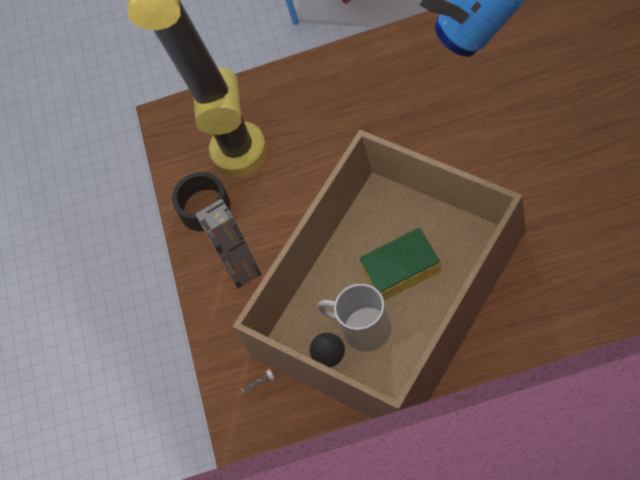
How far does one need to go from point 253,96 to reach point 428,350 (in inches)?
26.53

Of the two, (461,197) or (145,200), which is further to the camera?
(145,200)

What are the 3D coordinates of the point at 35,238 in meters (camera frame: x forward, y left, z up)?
(3.213, 0.716, 0.004)

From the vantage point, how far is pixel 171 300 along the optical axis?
3055 mm

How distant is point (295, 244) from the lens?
2057 millimetres

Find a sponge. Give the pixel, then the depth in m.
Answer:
(401, 263), 2.081 m

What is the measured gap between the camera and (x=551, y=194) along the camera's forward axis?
7.009 feet

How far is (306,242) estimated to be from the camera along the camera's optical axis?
2.09m

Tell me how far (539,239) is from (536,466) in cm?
59.6

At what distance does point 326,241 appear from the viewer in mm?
2162

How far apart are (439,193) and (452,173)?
0.313ft

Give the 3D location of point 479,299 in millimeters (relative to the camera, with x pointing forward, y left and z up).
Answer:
(2028, -253, -95)

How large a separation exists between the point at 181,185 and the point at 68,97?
1291mm

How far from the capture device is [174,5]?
1.86 m

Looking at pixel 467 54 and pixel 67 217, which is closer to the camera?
pixel 467 54

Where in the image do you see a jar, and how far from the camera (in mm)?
(475, 24), 1975 mm

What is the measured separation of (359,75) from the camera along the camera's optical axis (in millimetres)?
2326

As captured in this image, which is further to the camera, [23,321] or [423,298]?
[23,321]

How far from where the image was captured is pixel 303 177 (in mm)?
2244
